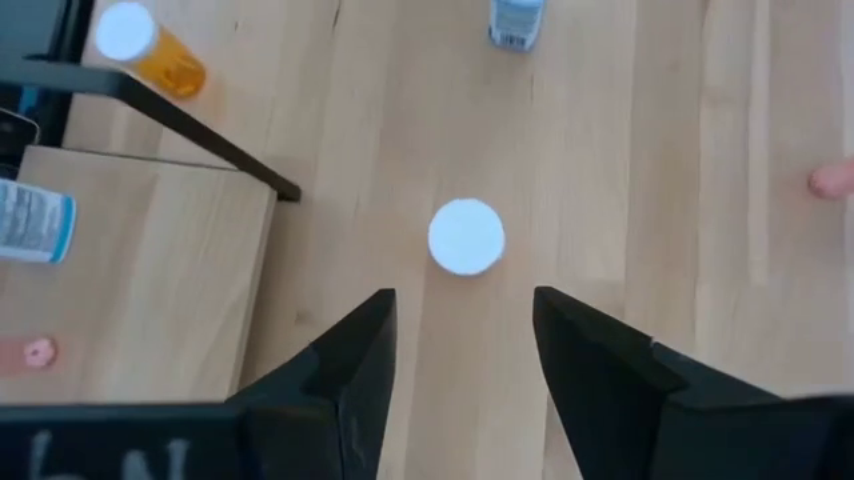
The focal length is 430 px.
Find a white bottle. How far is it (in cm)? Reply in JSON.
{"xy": [36, 211], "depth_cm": 27.8}
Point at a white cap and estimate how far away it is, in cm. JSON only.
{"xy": [467, 228], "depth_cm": 25.3}
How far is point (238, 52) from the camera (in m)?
0.364
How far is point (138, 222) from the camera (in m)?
0.301
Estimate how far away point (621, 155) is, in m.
0.316
